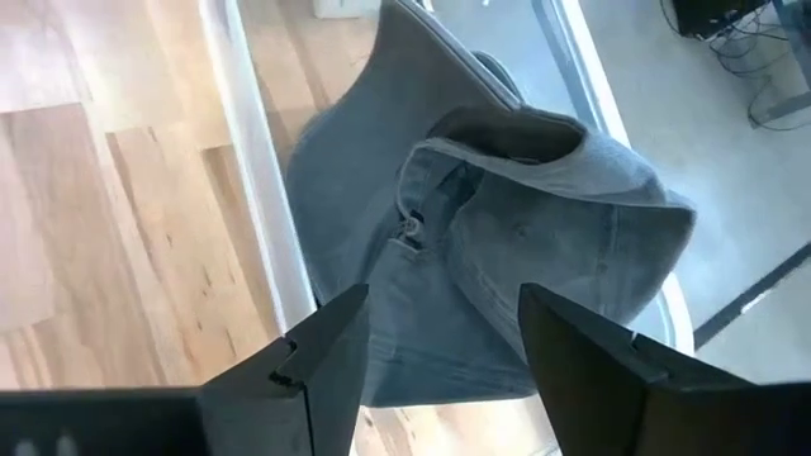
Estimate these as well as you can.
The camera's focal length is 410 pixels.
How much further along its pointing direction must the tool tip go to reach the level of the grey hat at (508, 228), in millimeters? 89 mm
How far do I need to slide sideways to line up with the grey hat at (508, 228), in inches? right by 1.4 in
